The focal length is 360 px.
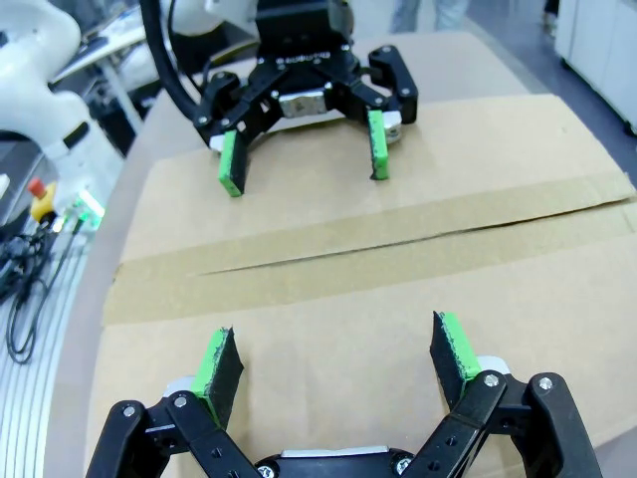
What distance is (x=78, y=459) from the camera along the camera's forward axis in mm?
228

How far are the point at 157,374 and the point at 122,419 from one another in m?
0.081

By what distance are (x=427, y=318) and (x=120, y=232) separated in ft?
1.218

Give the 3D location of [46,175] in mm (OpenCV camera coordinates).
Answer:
(-2031, -530, 2132)

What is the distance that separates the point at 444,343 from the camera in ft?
0.386

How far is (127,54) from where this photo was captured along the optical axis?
1468mm

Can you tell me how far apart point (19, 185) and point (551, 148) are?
329.9 centimetres

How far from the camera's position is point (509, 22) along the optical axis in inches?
89.12

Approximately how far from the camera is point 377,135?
201mm

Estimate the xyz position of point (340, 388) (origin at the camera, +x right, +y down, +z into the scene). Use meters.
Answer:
(0.009, 0.058, 0.141)

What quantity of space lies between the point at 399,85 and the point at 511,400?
0.631ft

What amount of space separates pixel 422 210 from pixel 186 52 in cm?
157.1

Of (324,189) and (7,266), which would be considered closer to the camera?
(324,189)

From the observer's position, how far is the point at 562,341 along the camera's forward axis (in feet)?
0.425

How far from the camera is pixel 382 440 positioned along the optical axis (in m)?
0.125

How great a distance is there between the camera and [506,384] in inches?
3.34

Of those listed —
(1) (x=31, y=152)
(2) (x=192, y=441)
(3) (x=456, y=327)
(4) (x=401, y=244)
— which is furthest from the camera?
(1) (x=31, y=152)

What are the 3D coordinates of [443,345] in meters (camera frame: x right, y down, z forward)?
(0.043, 0.034, 0.118)

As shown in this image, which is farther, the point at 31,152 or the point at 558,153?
the point at 31,152

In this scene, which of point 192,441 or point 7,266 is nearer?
point 192,441

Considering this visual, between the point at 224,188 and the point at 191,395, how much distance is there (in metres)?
0.159

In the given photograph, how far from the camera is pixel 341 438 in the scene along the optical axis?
0.421ft

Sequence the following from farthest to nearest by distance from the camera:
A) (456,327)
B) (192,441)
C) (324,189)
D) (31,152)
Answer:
1. (31,152)
2. (324,189)
3. (456,327)
4. (192,441)
